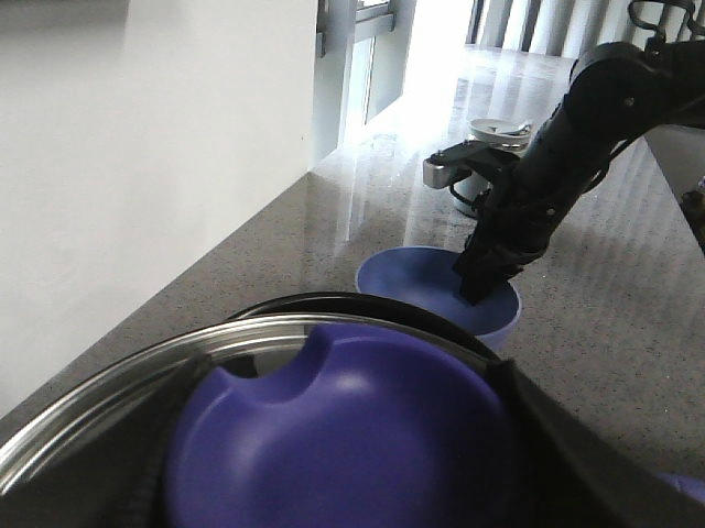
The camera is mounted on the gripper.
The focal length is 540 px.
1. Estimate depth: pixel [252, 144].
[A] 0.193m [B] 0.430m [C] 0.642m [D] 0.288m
C
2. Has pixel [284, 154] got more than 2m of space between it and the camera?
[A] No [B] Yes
A
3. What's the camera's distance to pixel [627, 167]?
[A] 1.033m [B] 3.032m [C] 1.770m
A
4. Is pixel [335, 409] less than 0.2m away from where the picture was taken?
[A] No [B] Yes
B
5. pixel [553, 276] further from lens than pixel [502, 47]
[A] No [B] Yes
A
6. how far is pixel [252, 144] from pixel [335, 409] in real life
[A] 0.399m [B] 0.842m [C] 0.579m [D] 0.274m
C
